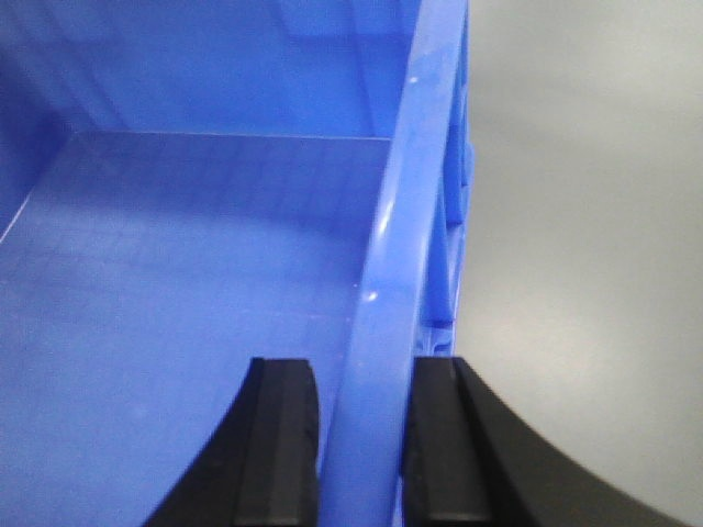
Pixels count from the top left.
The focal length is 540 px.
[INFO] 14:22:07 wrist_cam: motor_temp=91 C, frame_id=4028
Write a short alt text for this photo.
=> A robot gripper's dark fingers reach toward the rim of an empty-looking blue plastic bin.
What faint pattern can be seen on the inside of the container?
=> Faint grid-like lines
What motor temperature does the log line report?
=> The log line reports a motor temperature of 91 C.
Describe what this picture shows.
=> Two dark gripper fingers sit at the bottom of the view, on either side of the rim of a blue plastic container that stands on a plain greyish surface.
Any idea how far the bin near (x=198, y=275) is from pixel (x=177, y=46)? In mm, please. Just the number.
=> 132
